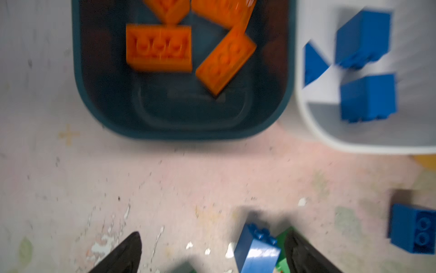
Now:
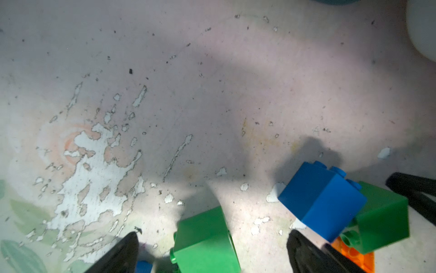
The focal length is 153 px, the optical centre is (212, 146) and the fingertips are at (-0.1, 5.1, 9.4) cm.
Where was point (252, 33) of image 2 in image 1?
[187, 156]
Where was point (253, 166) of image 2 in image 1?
[209, 235]
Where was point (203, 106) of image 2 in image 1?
[167, 206]
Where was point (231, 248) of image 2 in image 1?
out of view
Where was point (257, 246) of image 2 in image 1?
out of view
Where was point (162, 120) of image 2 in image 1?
[143, 221]
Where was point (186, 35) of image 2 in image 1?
[148, 169]
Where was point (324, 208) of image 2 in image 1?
[253, 263]
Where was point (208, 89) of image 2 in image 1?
[168, 195]
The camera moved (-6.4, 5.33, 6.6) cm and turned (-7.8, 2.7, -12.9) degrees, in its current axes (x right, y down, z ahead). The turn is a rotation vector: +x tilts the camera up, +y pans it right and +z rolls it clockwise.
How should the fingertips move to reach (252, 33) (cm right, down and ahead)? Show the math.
Same point in image 1: (187, 156)
Lens distortion: small, but non-square pixels can throw off triangulation
Depth by eye: about 10.7 cm
Right of the camera: about 2.8 cm
Down from the camera: about -7.4 cm
From the fingertips = (right, down, depth) - fingertips = (2.8, -7.4, 10.7) - (-0.1, 5.1, 9.4) = (2.9, -12.5, 1.3) cm
Would the fingertips close on that exact spot? no
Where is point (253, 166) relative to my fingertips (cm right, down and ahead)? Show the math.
Same point in image 1: (209, 235)
Lens distortion: small
Corrected for the turn = (209, 235) rotated by (7.8, -2.7, 12.9) degrees = (186, 206)
Parallax in x = 186 - 253 = -67 px
Pixels from centre = 186 - 212 = -26 px
Depth = (focal length * move right - pixels from centre * move ahead) / parallax = (153 * (-6.4) - (-26) * 6.6) / (-67) = (-979.2 - (-171.6)) / (-67) = -807.6 / (-67) = 12.1 cm
Right of the camera: about 3.2 cm
Down from the camera: about 1.4 cm
From the fingertips = (right, down, depth) - fingertips = (3.2, 1.4, 12.1) - (-0.1, 5.1, 9.4) = (3.3, -3.7, 2.7) cm
Would the fingertips close on that exact spot? no
